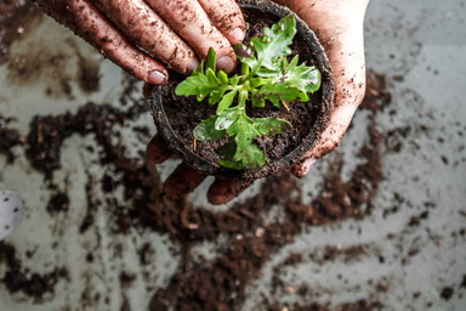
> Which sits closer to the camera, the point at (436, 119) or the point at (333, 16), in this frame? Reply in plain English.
Depth-wise, of the point at (436, 119) and the point at (333, 16), the nearer is the point at (333, 16).
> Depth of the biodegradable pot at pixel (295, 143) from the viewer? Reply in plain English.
From where the picture was taken, the biodegradable pot at pixel (295, 143) is about 31.9 cm away.
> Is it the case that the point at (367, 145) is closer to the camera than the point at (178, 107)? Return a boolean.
false
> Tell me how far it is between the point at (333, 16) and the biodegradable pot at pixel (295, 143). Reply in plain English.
The actual distance between the point at (333, 16) and the biodegradable pot at pixel (295, 143) is close to 7.8 cm.
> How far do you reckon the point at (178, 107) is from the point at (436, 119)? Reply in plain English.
Measured point to point, the point at (178, 107) and the point at (436, 119) are 20.1 cm apart.
